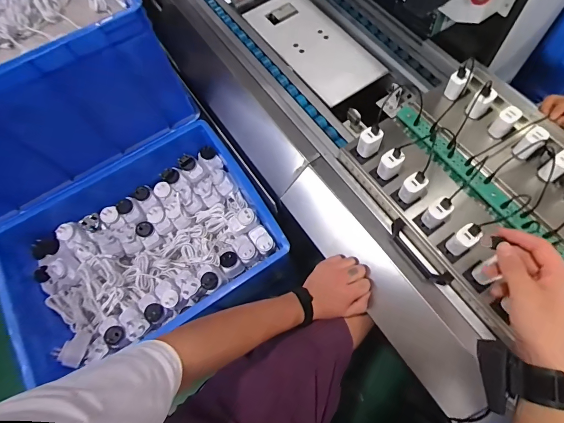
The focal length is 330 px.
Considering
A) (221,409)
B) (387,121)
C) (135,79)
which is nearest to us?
(221,409)

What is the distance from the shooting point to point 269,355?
0.58 meters

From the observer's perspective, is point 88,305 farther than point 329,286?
Yes

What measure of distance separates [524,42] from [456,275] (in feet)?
2.40

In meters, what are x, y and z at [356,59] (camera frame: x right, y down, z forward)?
(0.185, -0.373, 0.798)

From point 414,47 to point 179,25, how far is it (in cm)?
60.6

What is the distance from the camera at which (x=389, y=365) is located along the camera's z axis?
3.297ft

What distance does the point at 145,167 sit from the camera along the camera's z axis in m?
0.82

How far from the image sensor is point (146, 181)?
86.2cm

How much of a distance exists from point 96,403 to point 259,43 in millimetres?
800

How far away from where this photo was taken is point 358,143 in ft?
2.02

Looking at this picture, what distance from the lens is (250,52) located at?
810mm

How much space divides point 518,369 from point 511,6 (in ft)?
2.40

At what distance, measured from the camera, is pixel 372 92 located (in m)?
0.76

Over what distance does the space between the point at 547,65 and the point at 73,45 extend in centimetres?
121.0

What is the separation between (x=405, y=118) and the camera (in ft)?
2.13

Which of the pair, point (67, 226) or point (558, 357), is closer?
point (558, 357)

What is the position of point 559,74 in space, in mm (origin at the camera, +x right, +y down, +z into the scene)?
(840, -416, 928)

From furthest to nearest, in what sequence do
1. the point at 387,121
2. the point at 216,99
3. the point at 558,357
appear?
1. the point at 216,99
2. the point at 387,121
3. the point at 558,357

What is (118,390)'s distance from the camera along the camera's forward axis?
0.33 meters

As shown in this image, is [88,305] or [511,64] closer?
[88,305]

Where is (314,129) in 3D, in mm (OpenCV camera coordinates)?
(72, -176, 702)

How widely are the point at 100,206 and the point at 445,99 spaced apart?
2.725 ft
